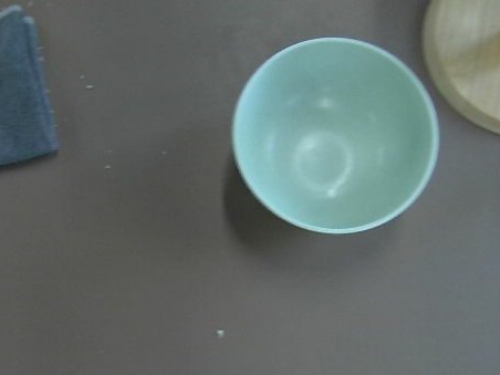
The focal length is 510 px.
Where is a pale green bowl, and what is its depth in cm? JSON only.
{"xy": [336, 124], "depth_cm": 38.4}
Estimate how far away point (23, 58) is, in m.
0.41
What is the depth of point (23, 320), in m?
0.40
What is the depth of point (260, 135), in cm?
36.9
